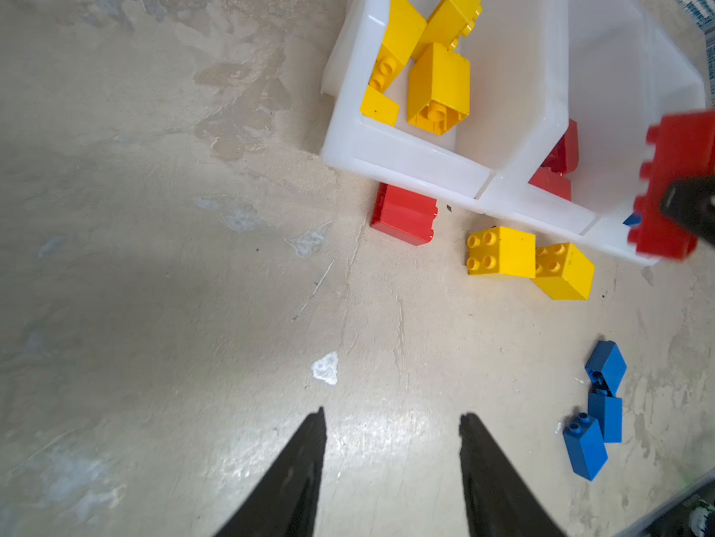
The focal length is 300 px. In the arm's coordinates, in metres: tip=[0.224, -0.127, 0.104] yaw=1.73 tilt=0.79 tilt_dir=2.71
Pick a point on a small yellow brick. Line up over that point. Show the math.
Small yellow brick: at (437, 101)
Going straight down, the gripper lands at: (322, 380)
Error right in the image ~ 0.057 m
Error up in the image ~ 0.161 m
Image right, in the arm's axes = (cos(yaw), sin(yaw)) = (cos(1.73), sin(1.73)) = (-0.159, 0.987)
Image up, in the arm's axes = (-sin(yaw), cos(yaw)) = (-0.987, -0.159)
Move = error right * image right + error up * image up = 0.057 * (-0.159, 0.987) + 0.161 * (-0.987, -0.159) = (-0.168, 0.031) m
Goal = tip + move = (0.224, -0.127) + (-0.168, 0.031) = (0.056, -0.096) m
Distance to move = sqrt((-0.168)**2 + 0.031**2) = 0.171 m
Lined up to begin with (within 0.02 m)? 0.171 >= 0.02, so no
